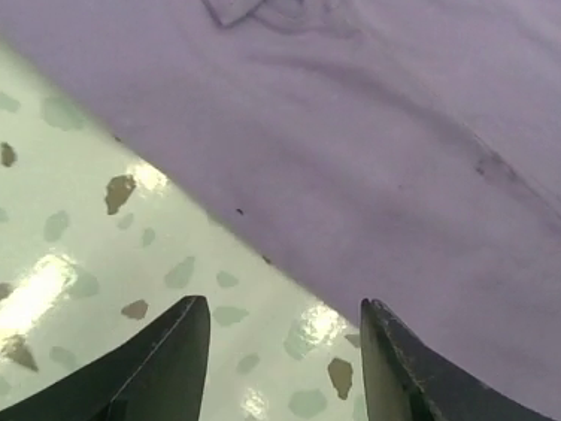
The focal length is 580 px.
**Question:** what sideways move puts the gripper in line with the purple cloth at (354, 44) (inches)? Number only. Use signs: + is right.
**Answer:** 1.1

**Question:** How far past the fingertips, in the pointing direction, is the purple cloth (inches)? Number only.
**Answer:** 6.5

